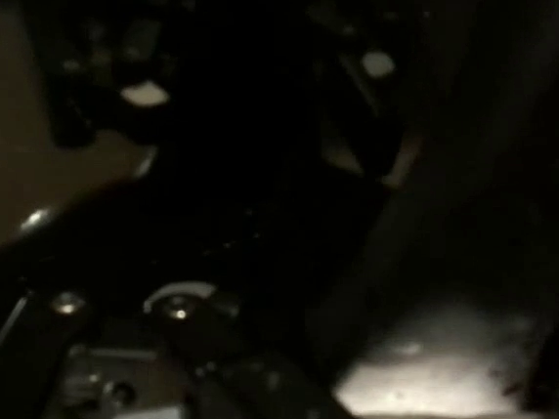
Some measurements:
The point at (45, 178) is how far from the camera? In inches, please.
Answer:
6.3
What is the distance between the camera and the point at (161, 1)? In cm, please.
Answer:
14.4
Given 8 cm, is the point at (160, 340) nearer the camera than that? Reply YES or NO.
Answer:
NO.
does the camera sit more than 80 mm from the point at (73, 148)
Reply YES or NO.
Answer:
YES.
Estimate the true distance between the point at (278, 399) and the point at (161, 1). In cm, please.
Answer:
8.8
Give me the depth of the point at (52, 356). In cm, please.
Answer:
10.7
